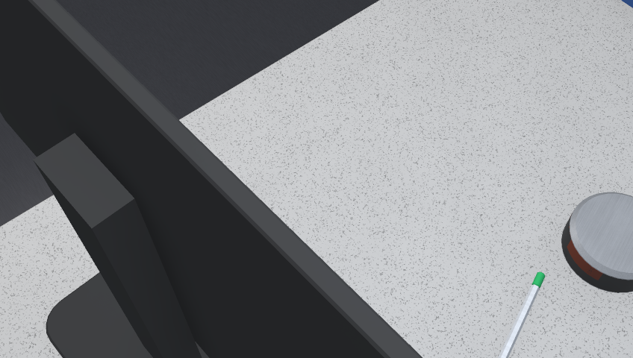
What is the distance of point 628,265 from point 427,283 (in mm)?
166

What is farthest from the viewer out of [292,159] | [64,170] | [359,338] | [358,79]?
[358,79]

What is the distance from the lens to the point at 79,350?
1.979 feet

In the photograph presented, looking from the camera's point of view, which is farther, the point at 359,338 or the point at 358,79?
the point at 358,79

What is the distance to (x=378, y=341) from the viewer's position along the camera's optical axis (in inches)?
8.28

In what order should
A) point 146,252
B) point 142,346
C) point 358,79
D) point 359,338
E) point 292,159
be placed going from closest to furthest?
point 359,338
point 146,252
point 142,346
point 292,159
point 358,79

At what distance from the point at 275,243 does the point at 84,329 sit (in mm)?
438

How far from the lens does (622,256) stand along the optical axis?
615mm

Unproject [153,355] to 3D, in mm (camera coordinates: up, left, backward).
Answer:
(-138, 128, -578)

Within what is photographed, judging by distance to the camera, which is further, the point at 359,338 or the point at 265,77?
the point at 265,77

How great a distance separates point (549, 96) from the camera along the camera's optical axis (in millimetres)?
754

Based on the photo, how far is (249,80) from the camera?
77.1 centimetres

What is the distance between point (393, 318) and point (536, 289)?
0.12 meters

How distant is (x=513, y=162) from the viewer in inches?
27.95

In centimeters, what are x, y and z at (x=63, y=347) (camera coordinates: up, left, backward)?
(-13.9, 20.8, -60.5)

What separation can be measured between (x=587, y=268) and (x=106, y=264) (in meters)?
0.41

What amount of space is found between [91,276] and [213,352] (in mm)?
203

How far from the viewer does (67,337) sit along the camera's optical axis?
609 mm

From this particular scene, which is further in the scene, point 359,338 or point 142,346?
point 142,346

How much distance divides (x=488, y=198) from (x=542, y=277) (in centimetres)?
9.2

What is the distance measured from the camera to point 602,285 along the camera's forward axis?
62.6 centimetres

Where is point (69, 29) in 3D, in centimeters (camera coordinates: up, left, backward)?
(5.7, 9.3, -27.9)

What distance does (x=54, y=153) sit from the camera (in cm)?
38.0
